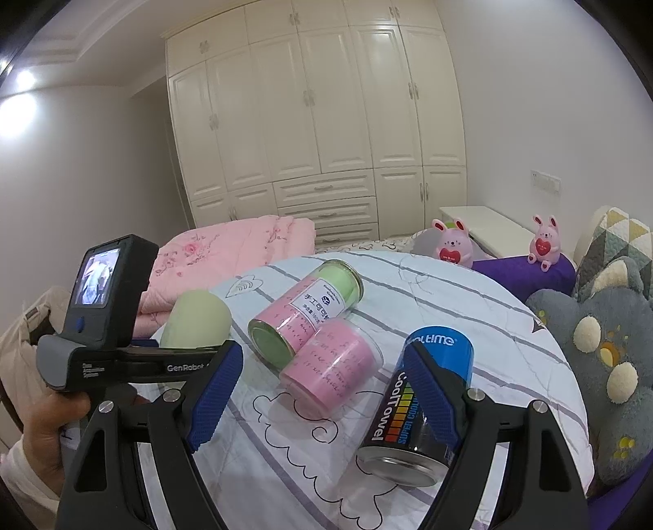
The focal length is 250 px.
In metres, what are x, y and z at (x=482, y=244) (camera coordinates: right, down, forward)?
(0.760, -0.167, 1.016)

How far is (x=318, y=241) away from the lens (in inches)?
82.99

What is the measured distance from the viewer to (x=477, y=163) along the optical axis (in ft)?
4.864

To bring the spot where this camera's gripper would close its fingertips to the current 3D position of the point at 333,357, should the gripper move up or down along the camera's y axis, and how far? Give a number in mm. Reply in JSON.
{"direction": "down", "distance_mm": 24}

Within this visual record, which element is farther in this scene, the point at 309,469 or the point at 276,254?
the point at 276,254

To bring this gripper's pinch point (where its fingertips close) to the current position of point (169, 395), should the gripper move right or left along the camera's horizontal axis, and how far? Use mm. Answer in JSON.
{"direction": "left", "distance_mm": 55}

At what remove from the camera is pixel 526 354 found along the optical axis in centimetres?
19.5

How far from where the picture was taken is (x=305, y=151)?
1.755 meters

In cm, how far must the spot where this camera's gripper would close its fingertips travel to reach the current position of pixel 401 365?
8.0

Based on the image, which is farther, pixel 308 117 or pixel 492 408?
pixel 308 117

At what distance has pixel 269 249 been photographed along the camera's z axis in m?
1.120

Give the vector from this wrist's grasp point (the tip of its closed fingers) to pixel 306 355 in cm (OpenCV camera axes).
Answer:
(-1.4, 2.4, 6.5)

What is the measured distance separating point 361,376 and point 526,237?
1.333 metres

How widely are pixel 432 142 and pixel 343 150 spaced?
2.344 feet

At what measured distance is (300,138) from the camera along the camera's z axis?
1707mm

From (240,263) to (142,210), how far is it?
7.935ft

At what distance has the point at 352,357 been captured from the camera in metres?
0.192

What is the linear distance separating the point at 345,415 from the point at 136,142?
345.1 centimetres

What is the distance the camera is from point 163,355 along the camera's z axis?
13.4 centimetres

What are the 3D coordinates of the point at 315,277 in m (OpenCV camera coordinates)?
(-0.008, -0.002, 0.283)

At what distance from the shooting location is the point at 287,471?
15.1 cm

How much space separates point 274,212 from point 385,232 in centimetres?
93.6

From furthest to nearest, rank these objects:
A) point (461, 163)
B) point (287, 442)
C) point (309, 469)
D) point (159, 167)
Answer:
1. point (159, 167)
2. point (461, 163)
3. point (287, 442)
4. point (309, 469)

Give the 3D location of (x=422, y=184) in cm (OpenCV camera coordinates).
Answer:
(80.1, -76.2, 180.5)

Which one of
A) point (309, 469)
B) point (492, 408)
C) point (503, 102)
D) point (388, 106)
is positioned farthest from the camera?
point (388, 106)

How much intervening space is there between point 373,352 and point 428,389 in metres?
0.113

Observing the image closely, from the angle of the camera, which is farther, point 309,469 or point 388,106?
point 388,106
